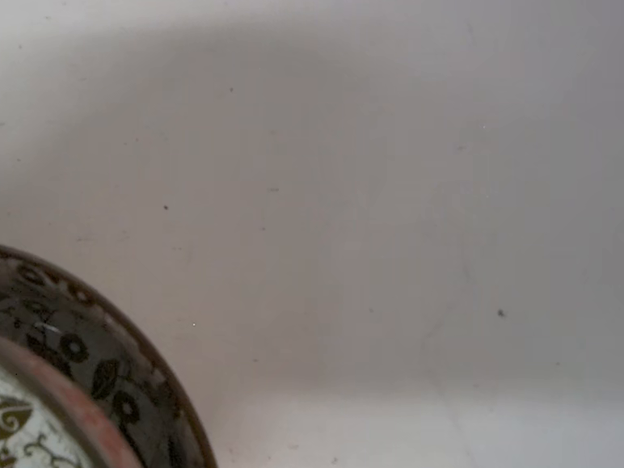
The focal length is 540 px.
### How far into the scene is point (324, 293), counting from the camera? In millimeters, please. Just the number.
156

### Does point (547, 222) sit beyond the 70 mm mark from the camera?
yes

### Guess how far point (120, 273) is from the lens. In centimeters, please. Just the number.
15

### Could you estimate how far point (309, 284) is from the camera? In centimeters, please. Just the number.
16

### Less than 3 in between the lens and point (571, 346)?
no

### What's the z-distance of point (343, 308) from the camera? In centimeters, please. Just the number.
16

